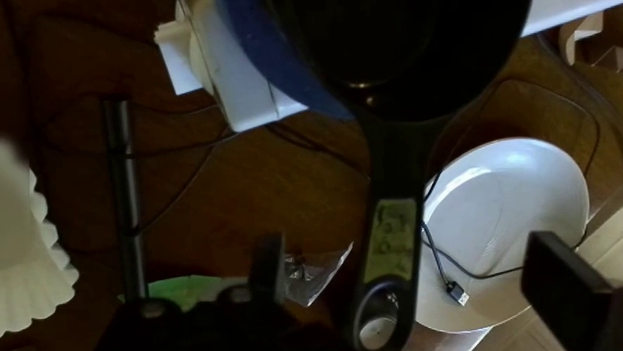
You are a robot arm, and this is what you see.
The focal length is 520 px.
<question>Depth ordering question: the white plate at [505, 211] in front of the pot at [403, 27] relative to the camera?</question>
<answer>No.</answer>
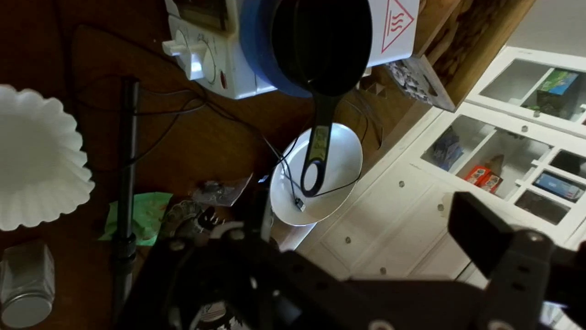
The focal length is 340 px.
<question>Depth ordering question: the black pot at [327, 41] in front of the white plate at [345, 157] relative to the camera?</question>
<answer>Yes.</answer>
